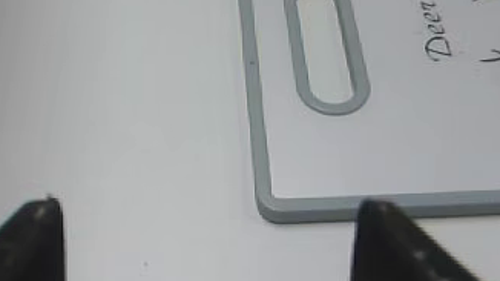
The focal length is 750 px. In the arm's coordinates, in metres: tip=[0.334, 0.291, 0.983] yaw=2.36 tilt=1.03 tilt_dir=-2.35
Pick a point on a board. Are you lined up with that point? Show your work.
Board: pixel (312, 157)
Where the gripper would land if lowered straight down: below the image
Gap right in the image ≈ 0.059 m
Gap up in the image ≈ 0.155 m
Image right, in the arm's axes = (cos(yaw), sin(yaw)) = (cos(2.36), sin(2.36)) = (-0.710, 0.704)
Image up, in the arm's axes = (-sin(yaw), cos(yaw)) = (-0.704, -0.710)
Move = gap right × image right + gap up × image up = 0.059 × (-0.710, 0.704) + 0.155 × (-0.704, -0.710) = (-0.151, -0.069) m
Goal = tip + move = (0.334, 0.291) + (-0.151, -0.069) = (0.183, 0.222) m
Distance to move = √((-0.151)² + (-0.069)²) = 0.166 m
Lined up (within 0.02 m)? 0.166 ≥ 0.02, so no
